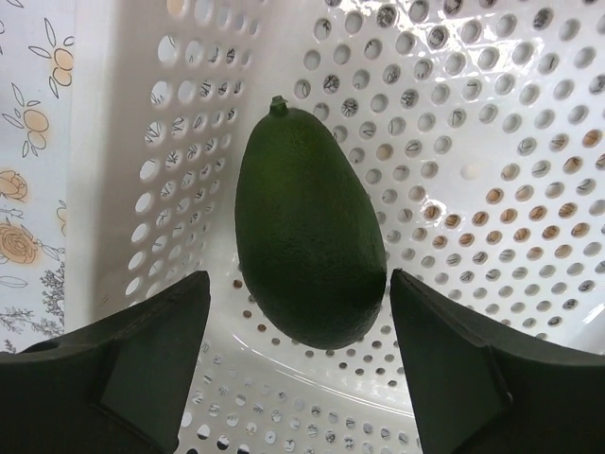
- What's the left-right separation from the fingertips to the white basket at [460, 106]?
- 6.5 cm right
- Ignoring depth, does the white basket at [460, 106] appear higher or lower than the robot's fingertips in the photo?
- higher
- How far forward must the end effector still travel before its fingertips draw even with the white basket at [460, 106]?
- ~5.4 cm
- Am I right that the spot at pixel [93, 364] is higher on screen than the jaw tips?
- no
